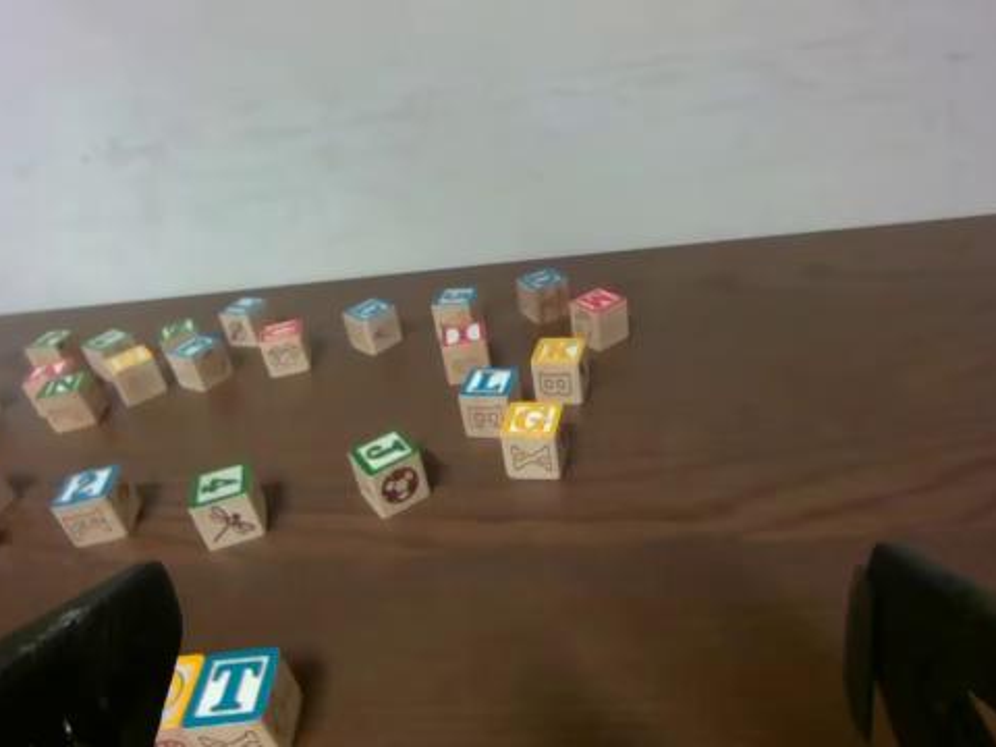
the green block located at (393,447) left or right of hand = left
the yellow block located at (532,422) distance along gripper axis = 0.241 m
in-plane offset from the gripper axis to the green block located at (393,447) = left: 0.060 m, down: 0.113 m
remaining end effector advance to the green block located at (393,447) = 0.234 m
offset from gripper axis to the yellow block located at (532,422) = right: 0.013 m, down: 0.101 m
